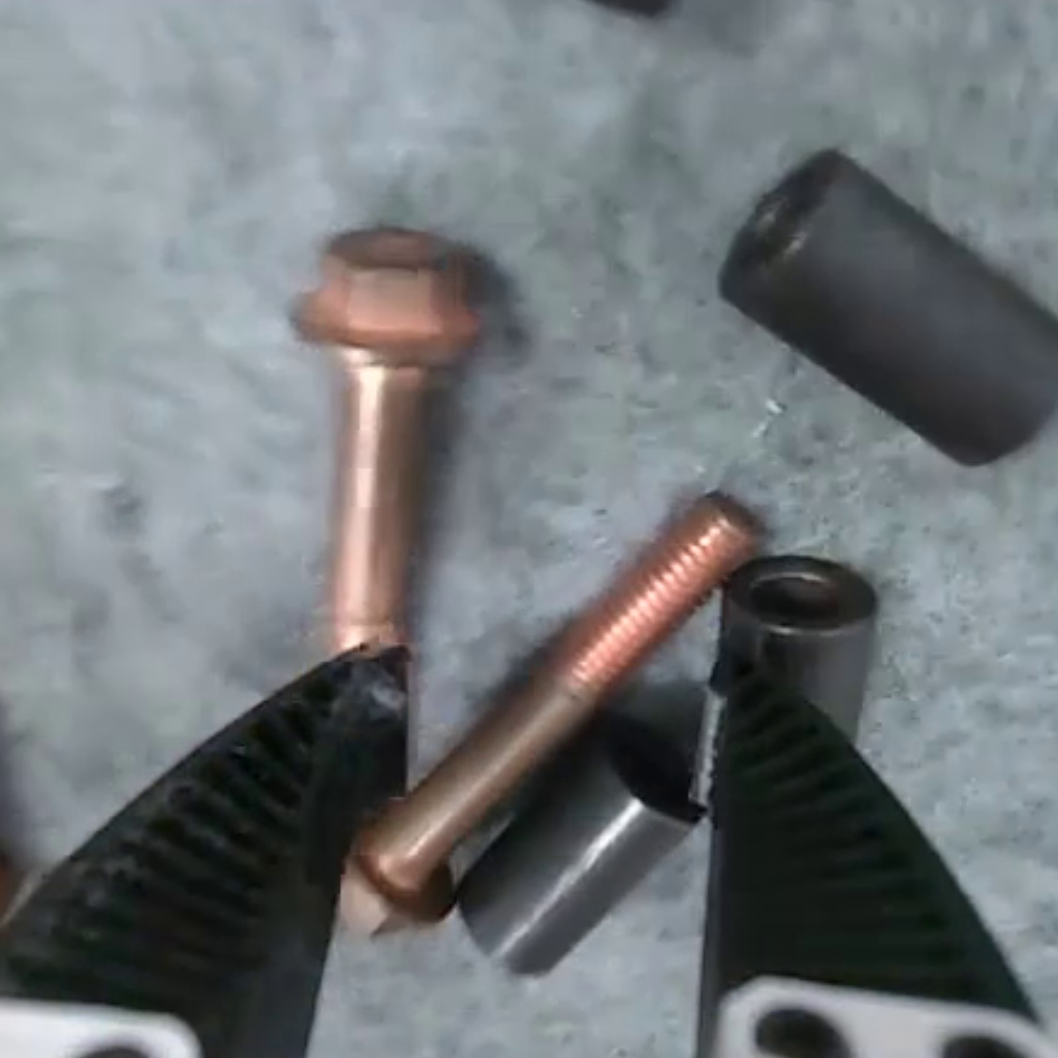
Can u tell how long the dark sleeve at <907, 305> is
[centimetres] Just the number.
3.7
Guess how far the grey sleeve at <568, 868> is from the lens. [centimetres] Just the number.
14.4
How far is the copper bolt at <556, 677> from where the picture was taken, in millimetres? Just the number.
140
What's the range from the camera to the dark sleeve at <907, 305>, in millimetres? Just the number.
109
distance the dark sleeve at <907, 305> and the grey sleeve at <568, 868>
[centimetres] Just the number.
8.1
